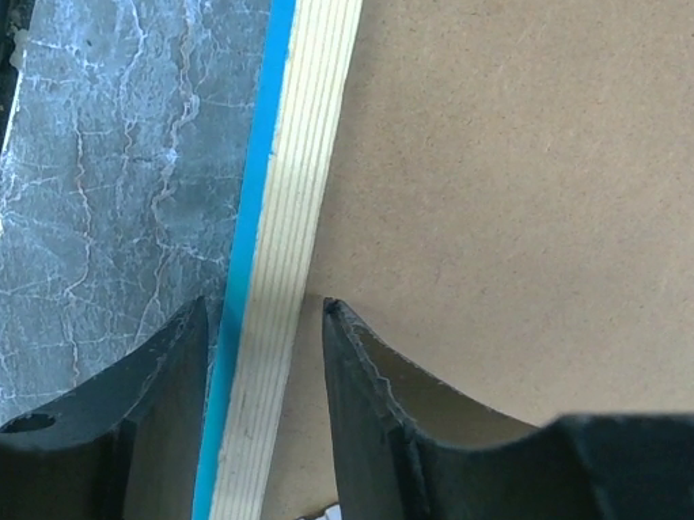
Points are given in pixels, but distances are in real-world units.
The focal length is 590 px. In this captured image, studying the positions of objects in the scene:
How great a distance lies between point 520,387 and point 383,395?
125 millimetres

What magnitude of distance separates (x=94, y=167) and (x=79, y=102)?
15mm

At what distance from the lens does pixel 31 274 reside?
13.6 centimetres

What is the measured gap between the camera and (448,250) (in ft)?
0.560

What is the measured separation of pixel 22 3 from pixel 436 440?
0.394ft

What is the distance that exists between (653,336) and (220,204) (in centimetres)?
15.5

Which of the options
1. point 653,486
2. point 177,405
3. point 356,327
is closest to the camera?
point 653,486

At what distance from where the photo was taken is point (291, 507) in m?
0.180

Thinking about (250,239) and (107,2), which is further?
(250,239)

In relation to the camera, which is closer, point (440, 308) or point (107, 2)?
point (107, 2)

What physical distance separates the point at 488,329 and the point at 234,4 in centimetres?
11.8

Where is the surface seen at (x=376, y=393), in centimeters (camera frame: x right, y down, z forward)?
(0.4, 1.9, 8.7)

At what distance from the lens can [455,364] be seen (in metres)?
0.185

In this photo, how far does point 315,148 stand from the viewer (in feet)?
0.465

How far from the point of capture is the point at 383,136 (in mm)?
153

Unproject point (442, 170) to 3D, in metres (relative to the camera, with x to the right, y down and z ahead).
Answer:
(0.025, -0.024, 0.162)

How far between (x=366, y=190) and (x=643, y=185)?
9.0 centimetres

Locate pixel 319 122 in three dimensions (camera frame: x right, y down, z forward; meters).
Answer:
(-0.007, -0.033, 0.140)

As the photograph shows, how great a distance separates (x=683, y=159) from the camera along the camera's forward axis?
191 mm

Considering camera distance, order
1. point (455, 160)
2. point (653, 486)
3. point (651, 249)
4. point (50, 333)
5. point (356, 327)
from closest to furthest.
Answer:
point (653, 486)
point (356, 327)
point (50, 333)
point (455, 160)
point (651, 249)

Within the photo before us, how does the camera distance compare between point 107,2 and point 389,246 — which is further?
point 389,246

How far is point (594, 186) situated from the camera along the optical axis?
0.596 ft

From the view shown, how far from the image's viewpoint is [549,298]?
7.47 inches
